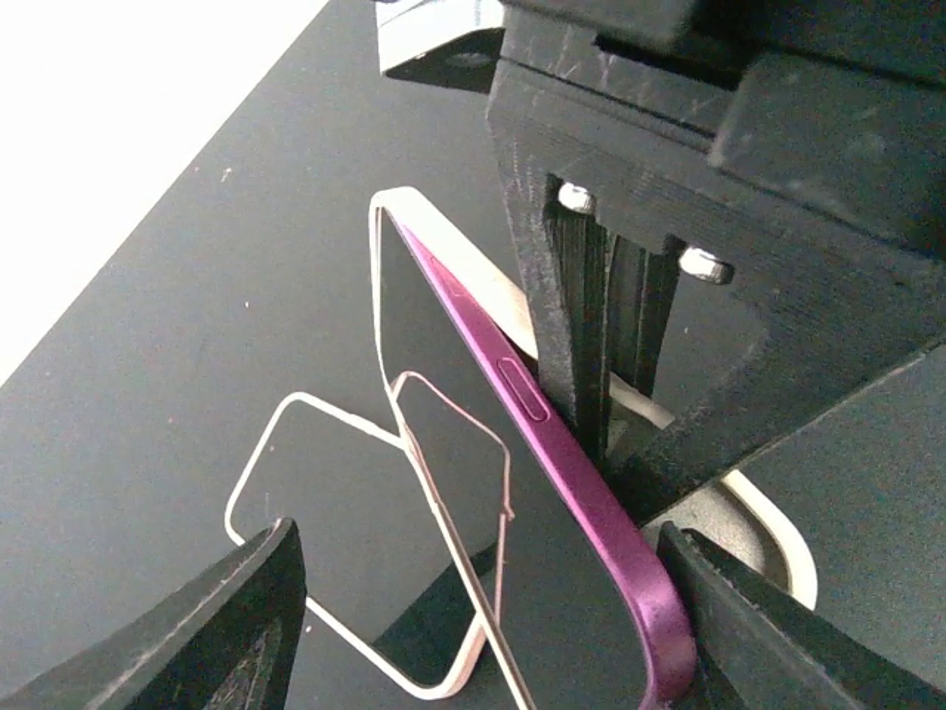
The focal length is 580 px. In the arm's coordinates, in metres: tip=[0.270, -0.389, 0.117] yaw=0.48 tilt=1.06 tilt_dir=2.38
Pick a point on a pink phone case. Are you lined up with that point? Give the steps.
Pink phone case: pixel (642, 580)
Spot straight below the gripper: (532, 579)
Error right in the picture ≈ 0.027 m
Error up in the picture ≈ -0.005 m
Picture right, in the arm's axes = (cos(yaw), sin(yaw)) = (cos(0.48), sin(0.48)) = (0.887, 0.462)
Picture up, in the arm's axes = (-sin(yaw), cos(yaw)) = (-0.462, 0.887)
Move = error right * picture right + error up * picture up = 0.027 * (0.887, 0.462) + (-0.005) * (-0.462, 0.887) = (0.026, 0.008) m
Target = tip + move = (0.270, -0.389) + (0.026, 0.008) = (0.296, -0.381) m
Distance to move = sqrt(0.026^2 + 0.008^2) = 0.027 m
Lined up (within 0.02 m)? 0.027 >= 0.02, so no
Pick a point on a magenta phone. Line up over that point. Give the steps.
Magenta phone: pixel (596, 627)
Spot straight below the gripper: (532, 579)
Error right in the picture ≈ 0.013 m
Error up in the picture ≈ -0.009 m
Picture right, in the arm's axes = (cos(yaw), sin(yaw)) = (cos(0.48), sin(0.48)) = (0.887, 0.462)
Picture up, in the arm's axes = (-sin(yaw), cos(yaw)) = (-0.462, 0.887)
Move = error right * picture right + error up * picture up = 0.013 * (0.887, 0.462) + (-0.009) * (-0.462, 0.887) = (0.016, -0.002) m
Target = tip + move = (0.270, -0.389) + (0.016, -0.002) = (0.286, -0.391) m
Distance to move = sqrt(0.016^2 + (-0.002)^2) = 0.016 m
Lined up before the move (within 0.02 m)? 0.016 < 0.02, so yes
